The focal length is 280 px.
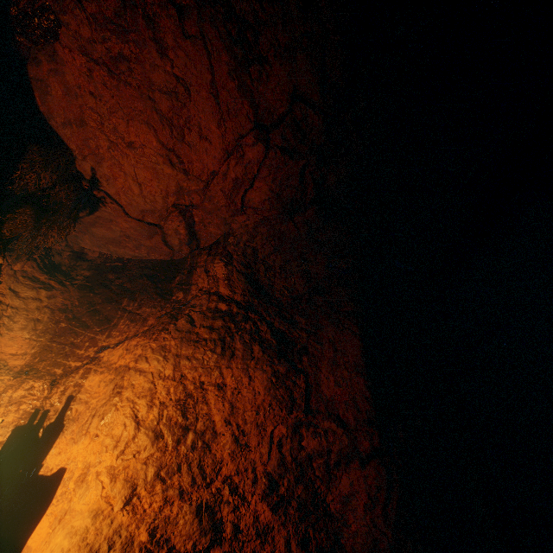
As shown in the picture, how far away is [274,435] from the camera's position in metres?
3.45

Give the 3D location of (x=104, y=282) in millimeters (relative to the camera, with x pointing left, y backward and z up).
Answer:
(3059, -4906, -115)

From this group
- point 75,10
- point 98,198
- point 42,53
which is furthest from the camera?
point 98,198

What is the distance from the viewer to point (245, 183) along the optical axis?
3816 millimetres

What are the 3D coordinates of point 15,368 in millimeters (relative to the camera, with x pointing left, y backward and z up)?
(3497, -3699, -1231)

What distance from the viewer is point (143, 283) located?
4.95 metres

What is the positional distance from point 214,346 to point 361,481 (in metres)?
2.45

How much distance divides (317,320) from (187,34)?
3.84 m

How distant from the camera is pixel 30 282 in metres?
4.30

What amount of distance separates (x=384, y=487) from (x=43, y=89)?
621 centimetres

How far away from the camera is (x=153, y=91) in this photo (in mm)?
3195

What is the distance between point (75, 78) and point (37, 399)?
3.98 m

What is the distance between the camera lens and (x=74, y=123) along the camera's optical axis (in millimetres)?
3576

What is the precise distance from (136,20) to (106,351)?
158 inches

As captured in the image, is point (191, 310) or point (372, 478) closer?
point (372, 478)

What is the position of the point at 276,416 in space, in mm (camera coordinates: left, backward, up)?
(-6, -3551, -1803)

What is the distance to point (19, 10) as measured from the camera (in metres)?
2.82

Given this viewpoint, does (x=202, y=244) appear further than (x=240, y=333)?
Yes

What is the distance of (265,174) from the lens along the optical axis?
12.1 feet

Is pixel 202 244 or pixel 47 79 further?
pixel 202 244

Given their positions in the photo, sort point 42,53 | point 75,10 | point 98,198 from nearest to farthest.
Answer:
1. point 75,10
2. point 42,53
3. point 98,198

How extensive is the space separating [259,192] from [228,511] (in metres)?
3.83

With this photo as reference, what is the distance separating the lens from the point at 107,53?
116 inches
